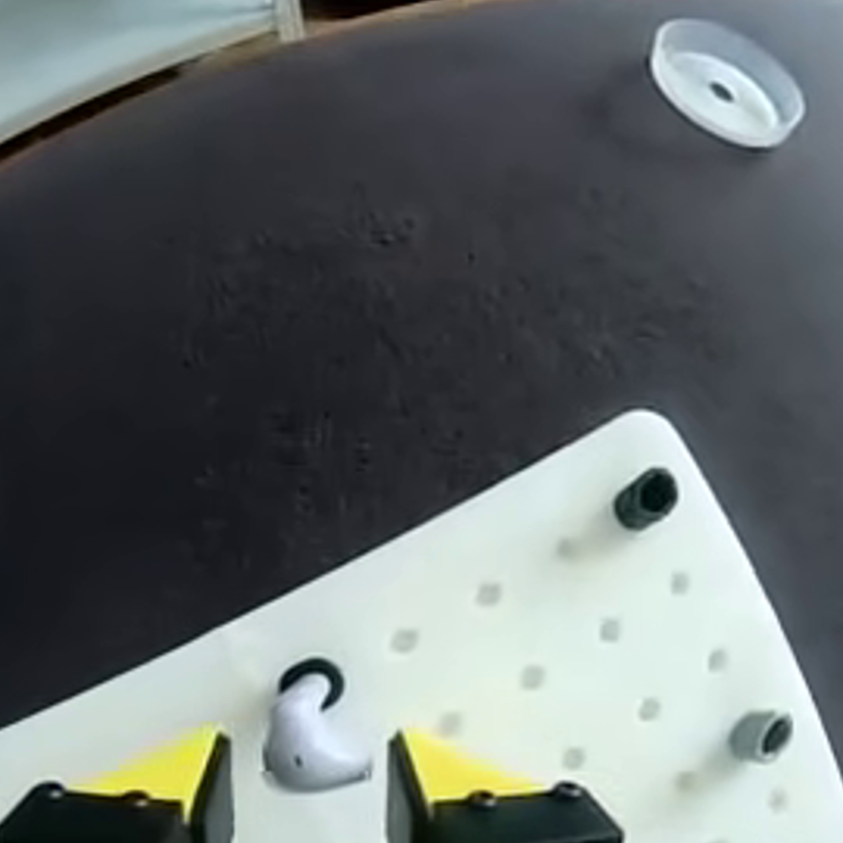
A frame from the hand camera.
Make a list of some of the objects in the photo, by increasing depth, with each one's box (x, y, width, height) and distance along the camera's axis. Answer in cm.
white earbud: [262, 659, 110, 134], 9.8 cm
black plastic part: [612, 468, 69, 63], 13.1 cm
clear round plastic dish: [649, 19, 157, 131], 17.8 cm

